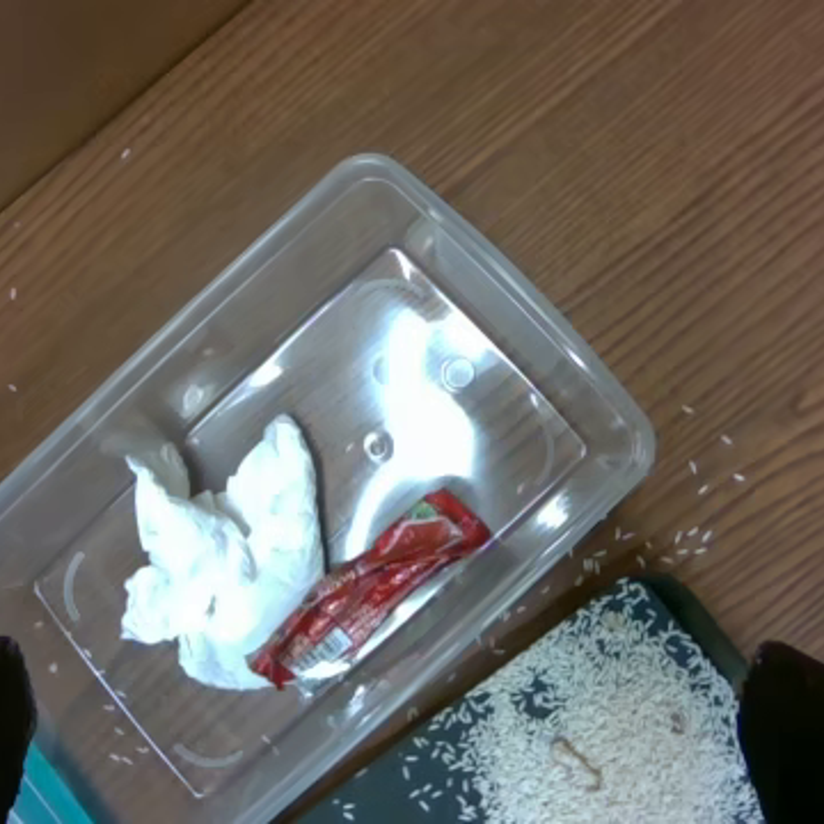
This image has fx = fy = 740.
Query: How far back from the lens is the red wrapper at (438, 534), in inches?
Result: approx. 15.2 inches
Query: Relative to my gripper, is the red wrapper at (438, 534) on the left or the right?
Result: right
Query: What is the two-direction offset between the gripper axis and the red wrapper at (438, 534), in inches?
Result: 1.1 inches to the right and 5.9 inches down
